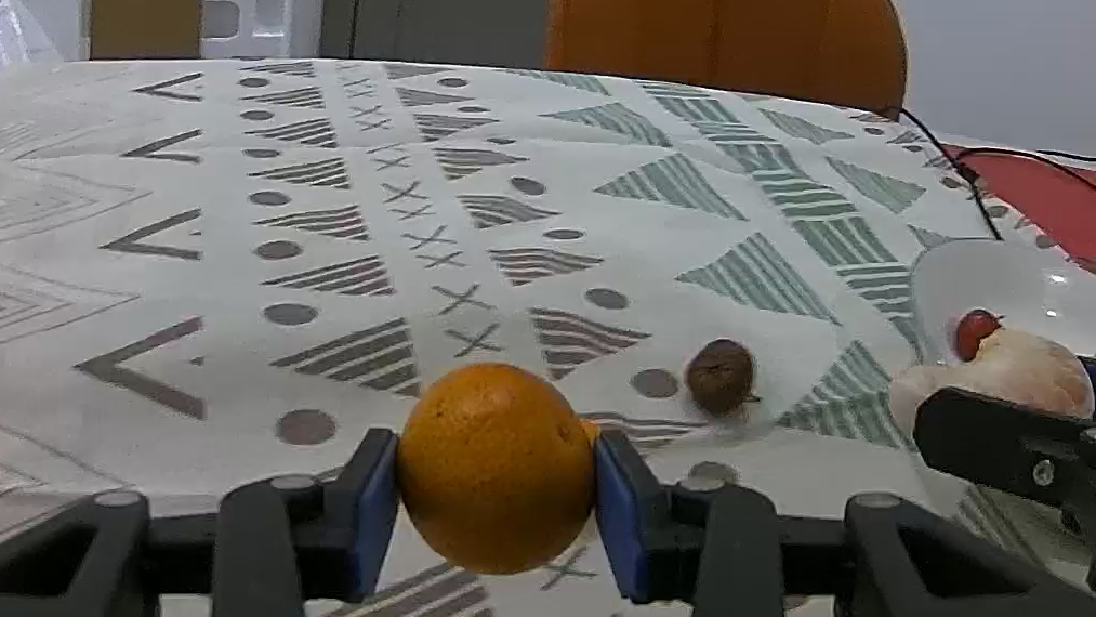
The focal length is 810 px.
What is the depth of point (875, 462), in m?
0.260
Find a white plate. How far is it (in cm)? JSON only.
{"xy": [1034, 289], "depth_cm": 34.4}
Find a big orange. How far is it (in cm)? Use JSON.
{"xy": [493, 450], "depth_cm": 12.6}
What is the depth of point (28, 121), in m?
0.378
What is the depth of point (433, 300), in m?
0.292
